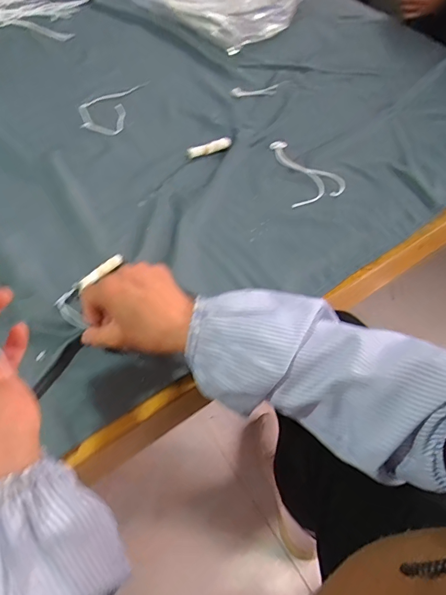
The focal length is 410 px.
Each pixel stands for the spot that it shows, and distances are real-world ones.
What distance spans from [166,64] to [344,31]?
1.484 feet

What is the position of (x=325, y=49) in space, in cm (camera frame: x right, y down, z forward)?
(23.1, -55.8, 91.5)

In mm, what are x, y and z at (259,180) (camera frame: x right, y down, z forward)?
(54, -176, 610)

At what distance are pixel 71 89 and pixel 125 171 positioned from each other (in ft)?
0.783

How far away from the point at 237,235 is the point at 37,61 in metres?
0.556

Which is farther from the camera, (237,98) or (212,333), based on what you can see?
(237,98)

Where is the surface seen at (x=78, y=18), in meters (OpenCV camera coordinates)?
(-0.304, -0.584, 0.852)

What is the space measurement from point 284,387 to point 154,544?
62.0 centimetres

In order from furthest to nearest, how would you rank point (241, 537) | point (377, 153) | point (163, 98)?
1. point (241, 537)
2. point (163, 98)
3. point (377, 153)

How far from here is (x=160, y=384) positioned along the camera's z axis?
16.70 inches

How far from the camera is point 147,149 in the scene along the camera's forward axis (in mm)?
651

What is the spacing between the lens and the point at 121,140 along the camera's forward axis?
65.6cm

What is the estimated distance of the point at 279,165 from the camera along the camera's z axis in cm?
63.3

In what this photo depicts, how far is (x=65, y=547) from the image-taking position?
0.219m

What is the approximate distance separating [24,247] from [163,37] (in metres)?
0.586

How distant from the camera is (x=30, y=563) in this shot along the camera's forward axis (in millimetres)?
206

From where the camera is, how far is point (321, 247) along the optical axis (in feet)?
1.795

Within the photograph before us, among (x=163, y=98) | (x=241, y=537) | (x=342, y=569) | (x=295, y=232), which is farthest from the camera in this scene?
(x=241, y=537)

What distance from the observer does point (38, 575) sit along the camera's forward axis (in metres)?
0.206

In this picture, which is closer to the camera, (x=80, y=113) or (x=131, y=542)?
(x=80, y=113)

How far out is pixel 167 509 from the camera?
82.1cm

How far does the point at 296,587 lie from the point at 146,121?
2.864ft

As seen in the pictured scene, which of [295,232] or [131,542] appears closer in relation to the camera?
[295,232]
